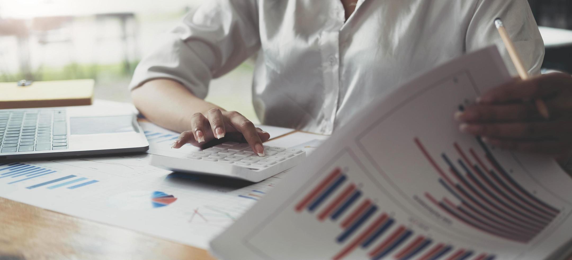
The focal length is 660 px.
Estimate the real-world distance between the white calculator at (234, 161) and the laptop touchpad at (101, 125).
About 27.0 centimetres
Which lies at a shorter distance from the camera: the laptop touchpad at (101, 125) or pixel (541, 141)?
Pixel (541, 141)
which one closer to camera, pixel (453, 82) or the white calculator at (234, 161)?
Pixel (453, 82)
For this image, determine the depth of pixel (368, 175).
About 50.5 centimetres
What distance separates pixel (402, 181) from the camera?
About 50.9 centimetres
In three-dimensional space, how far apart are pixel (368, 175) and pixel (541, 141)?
About 15.7 centimetres
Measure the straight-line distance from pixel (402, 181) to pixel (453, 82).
About 8.8 centimetres
